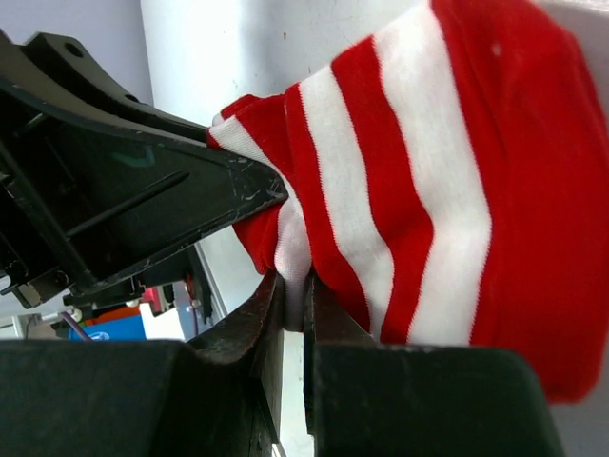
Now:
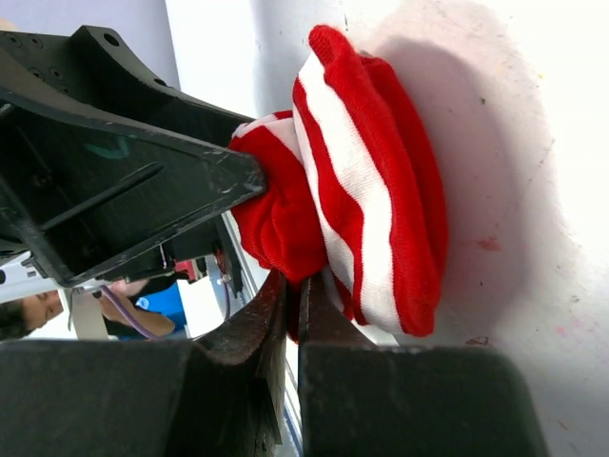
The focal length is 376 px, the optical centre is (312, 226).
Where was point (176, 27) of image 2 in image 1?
[155, 63]
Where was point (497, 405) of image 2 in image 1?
on the gripper
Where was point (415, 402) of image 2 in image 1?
on the gripper
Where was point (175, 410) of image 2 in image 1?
on the gripper
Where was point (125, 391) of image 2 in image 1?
on the gripper
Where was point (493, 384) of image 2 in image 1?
on the gripper
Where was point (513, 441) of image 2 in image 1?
on the gripper
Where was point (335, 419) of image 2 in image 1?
on the gripper
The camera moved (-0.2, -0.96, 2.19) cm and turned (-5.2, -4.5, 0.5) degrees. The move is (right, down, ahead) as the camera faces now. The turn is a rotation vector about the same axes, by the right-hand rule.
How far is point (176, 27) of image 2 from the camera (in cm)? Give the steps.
Same point in image 1: (155, 63)
Lens distortion: small
With the camera's turn undone = (155, 63) rotated by (5.2, 4.5, -0.5) degrees = (181, 28)
Disparity in x = 181 − 176 = 5 px, too small to triangulate
Estimated depth ≈ 46.7 cm
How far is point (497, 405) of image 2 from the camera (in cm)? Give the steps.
Same point in image 1: it moves with the camera, so can't triangulate
Estimated depth ≈ 3.0 cm
